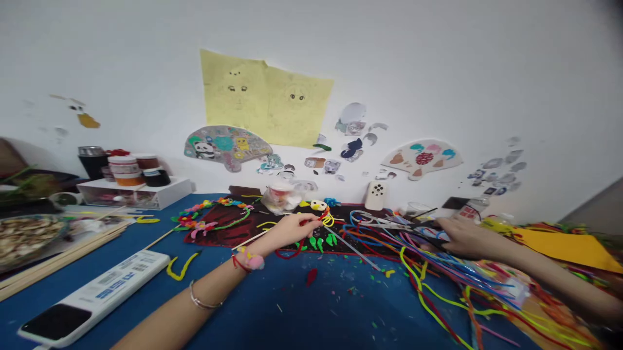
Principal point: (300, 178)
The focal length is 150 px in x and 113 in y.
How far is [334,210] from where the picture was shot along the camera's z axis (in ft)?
2.101

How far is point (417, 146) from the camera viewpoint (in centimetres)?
60.8

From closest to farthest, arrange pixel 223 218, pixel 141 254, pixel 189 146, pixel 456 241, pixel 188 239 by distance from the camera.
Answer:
pixel 456 241
pixel 141 254
pixel 188 239
pixel 223 218
pixel 189 146

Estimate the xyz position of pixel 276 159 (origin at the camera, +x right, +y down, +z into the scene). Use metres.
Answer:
(-0.096, -0.103, 0.624)

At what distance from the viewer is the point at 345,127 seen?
1.844 feet

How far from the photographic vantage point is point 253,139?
0.569 meters

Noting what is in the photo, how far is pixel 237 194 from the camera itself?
64.0 centimetres

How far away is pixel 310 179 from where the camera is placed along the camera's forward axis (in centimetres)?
67.6

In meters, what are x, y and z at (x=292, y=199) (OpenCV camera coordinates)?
(-0.026, 0.099, 0.548)

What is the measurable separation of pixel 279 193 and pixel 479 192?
966 millimetres

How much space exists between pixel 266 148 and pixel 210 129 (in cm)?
21.6

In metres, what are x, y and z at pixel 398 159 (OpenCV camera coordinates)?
(0.406, -0.106, 0.632)

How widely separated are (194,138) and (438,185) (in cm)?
107.0

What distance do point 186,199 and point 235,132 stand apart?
0.388 meters

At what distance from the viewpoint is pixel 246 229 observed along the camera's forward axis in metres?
0.451

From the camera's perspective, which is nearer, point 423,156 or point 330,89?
point 330,89

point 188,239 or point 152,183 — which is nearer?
point 188,239

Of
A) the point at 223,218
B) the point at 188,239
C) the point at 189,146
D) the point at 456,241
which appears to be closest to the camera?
the point at 456,241

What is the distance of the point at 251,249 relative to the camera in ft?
0.772

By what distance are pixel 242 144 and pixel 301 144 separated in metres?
0.225

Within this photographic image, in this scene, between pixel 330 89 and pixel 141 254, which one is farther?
pixel 330 89

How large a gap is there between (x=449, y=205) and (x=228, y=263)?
102.1 cm

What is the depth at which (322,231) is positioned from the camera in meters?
0.494
